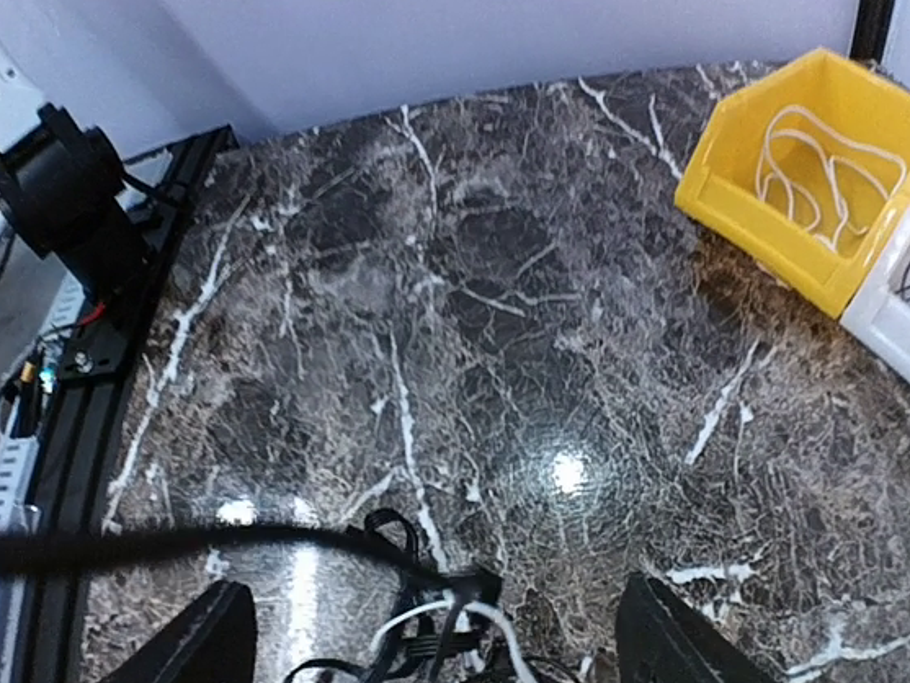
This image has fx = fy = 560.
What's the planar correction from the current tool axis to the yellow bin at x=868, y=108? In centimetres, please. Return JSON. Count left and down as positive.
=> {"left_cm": -29.6, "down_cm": -10.2}
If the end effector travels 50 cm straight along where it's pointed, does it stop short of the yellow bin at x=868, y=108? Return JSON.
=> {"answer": false}
